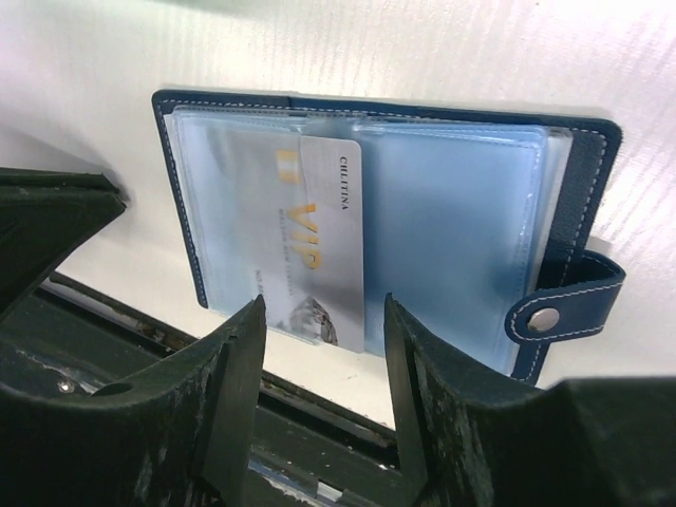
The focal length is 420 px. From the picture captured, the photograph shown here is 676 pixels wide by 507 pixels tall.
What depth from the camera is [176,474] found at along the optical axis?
0.069m

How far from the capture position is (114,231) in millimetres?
207

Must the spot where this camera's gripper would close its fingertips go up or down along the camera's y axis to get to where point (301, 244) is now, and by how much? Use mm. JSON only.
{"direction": "up", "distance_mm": 24}

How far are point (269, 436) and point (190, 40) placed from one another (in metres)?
0.216

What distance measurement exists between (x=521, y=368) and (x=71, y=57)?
21.6 centimetres

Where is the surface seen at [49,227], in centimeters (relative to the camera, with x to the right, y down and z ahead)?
(-11.9, -1.1, 16.7)

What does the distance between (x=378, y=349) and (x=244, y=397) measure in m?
0.079

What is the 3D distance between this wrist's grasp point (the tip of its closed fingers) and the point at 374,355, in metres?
0.051

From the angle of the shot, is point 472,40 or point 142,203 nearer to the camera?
point 472,40

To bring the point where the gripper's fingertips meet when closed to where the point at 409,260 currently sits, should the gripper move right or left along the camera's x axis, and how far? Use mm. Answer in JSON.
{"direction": "right", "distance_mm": 31}

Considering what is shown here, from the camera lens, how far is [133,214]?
0.645ft

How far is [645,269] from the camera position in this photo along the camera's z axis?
133 mm

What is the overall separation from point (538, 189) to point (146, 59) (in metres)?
0.146

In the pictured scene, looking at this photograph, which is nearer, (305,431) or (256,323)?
(256,323)

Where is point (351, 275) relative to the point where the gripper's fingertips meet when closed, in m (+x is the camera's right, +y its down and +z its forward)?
(0.010, -0.012, 0.010)

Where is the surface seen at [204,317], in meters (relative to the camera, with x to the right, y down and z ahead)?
(-0.072, 0.032, 0.217)

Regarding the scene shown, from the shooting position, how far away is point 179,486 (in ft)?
0.231

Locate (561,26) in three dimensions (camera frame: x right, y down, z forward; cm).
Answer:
(5.9, -6.1, 11.0)

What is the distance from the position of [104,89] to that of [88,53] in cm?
1.4

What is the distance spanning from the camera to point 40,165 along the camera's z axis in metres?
0.201

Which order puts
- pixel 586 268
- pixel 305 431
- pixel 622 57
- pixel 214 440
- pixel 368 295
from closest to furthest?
1. pixel 214 440
2. pixel 622 57
3. pixel 586 268
4. pixel 368 295
5. pixel 305 431

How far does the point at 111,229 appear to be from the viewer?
207 millimetres

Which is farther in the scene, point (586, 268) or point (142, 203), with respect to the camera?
point (142, 203)

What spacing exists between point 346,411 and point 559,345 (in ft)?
0.367

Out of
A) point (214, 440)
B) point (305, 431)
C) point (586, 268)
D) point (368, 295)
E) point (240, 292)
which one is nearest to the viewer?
point (214, 440)

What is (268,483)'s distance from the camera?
0.905ft

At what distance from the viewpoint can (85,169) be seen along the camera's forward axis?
19.3 cm
